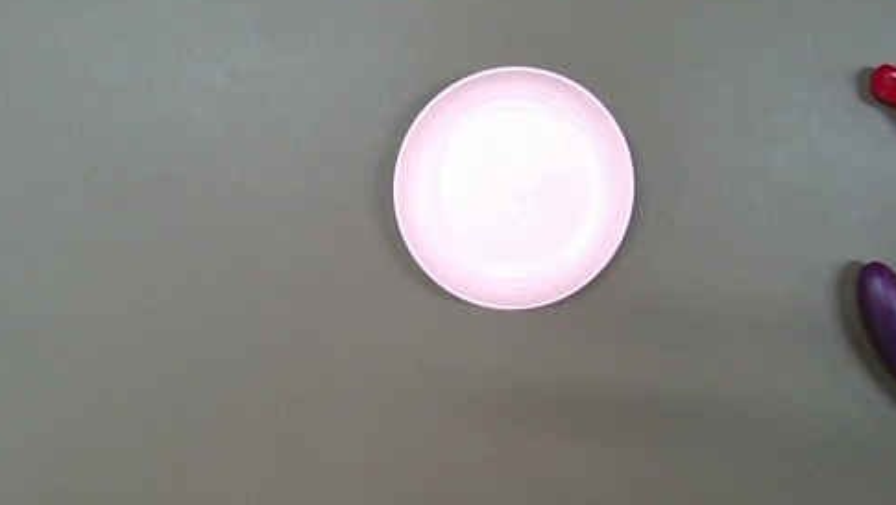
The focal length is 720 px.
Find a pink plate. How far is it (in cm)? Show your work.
Position in the image: (514, 184)
Opposite edges: (428, 273), (599, 102)
Span in pixels = sqrt((599 - 428)^2 + (273 - 102)^2) = 242 px
Real span: about 19.9 cm
Distance from the camera = focal length * real span / span in pixels = 720 * 19.9 / 242 = 59.2 cm
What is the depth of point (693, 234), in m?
0.622
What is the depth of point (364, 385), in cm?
65.1
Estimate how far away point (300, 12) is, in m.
0.590
